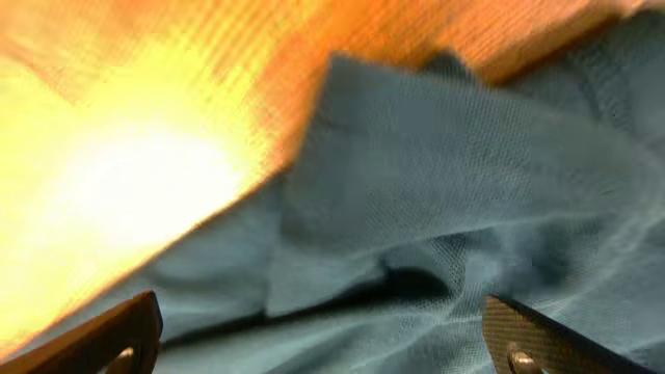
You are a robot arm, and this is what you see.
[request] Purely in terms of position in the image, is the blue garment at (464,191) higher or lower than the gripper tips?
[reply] The blue garment at (464,191) is higher in the image.
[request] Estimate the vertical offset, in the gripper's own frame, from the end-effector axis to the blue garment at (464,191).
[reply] Around 0.020m up, I think.
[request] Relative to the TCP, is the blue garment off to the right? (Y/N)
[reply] Y.
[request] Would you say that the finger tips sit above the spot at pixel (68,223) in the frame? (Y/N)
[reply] N.
